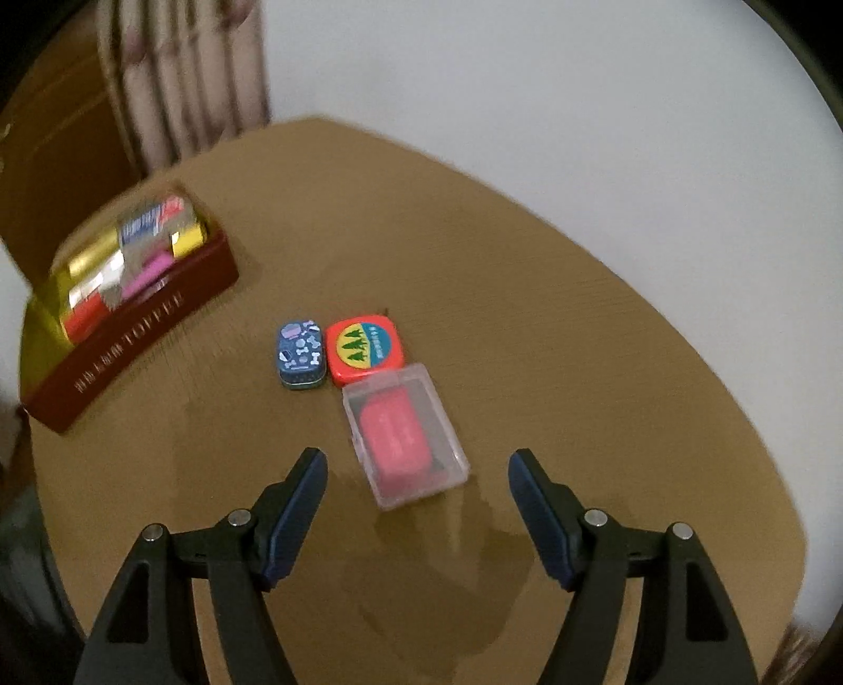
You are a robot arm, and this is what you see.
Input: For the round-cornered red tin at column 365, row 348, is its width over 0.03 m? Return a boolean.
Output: True
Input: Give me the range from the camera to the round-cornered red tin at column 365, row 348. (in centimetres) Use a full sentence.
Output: The camera sees the round-cornered red tin at column 365, row 348 at a depth of 19.5 cm.
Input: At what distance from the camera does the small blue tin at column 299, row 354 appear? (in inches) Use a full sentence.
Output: The small blue tin at column 299, row 354 sits 7.3 in from the camera.
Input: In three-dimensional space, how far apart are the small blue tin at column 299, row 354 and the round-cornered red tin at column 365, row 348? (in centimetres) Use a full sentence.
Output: The direct distance between the small blue tin at column 299, row 354 and the round-cornered red tin at column 365, row 348 works out to 4.1 cm.
